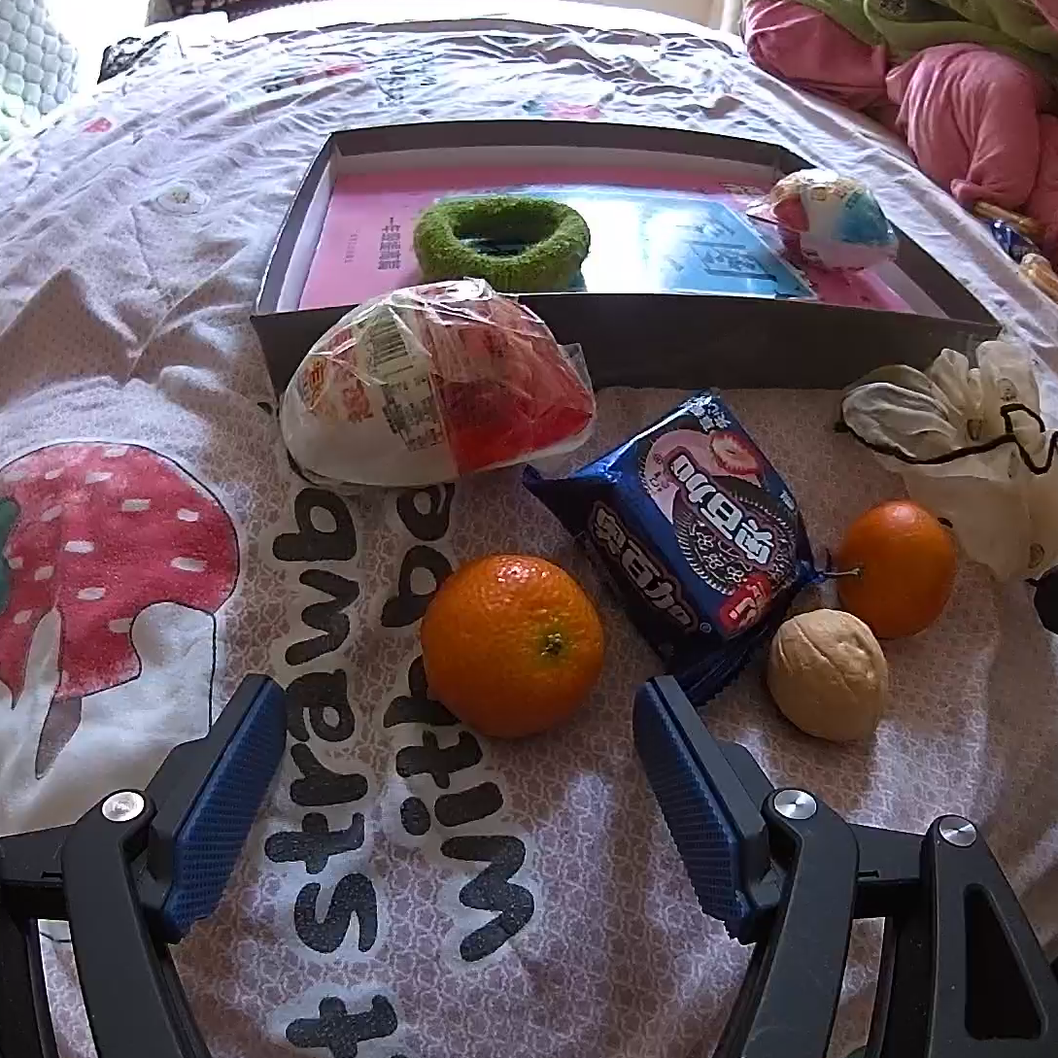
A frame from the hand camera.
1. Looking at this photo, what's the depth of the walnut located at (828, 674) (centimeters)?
About 11.2 centimeters.
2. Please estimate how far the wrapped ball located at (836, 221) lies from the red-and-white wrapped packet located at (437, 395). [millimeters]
About 225 millimeters.
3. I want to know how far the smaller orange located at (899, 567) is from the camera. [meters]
About 0.130 meters.
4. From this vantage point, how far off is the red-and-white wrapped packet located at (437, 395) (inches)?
About 5.1 inches.
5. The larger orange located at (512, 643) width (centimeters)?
About 3.8 centimeters.
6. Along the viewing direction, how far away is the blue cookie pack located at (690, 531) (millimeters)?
About 132 millimeters.
